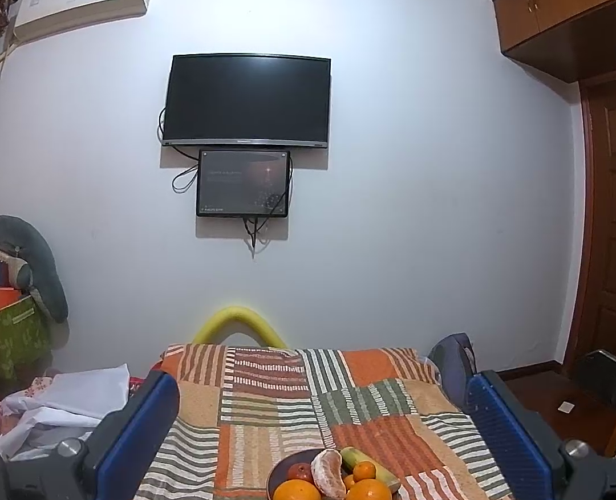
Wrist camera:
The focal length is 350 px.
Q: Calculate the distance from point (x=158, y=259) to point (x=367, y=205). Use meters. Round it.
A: 1.0 m
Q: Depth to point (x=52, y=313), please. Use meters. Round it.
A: 1.3 m
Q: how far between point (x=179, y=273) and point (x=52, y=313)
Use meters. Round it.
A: 0.7 m
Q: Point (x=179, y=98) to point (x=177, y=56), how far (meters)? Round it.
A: 0.2 m
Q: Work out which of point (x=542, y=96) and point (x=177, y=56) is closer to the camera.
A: Point (x=177, y=56)
